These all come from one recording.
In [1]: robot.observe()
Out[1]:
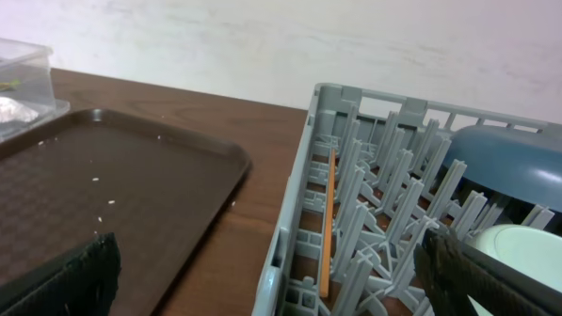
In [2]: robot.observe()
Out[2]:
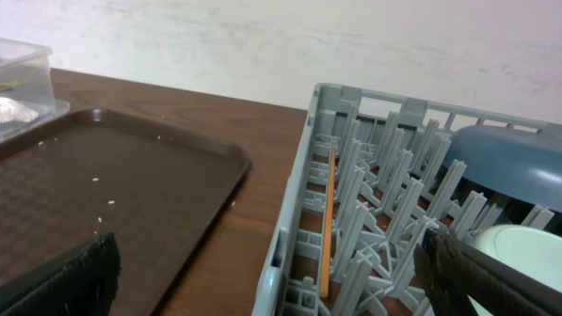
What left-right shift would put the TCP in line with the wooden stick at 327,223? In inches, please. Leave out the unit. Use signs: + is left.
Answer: -2.6
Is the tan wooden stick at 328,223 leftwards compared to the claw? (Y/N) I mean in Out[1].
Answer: N
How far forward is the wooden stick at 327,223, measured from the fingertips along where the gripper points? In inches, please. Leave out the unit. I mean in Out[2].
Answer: 7.1
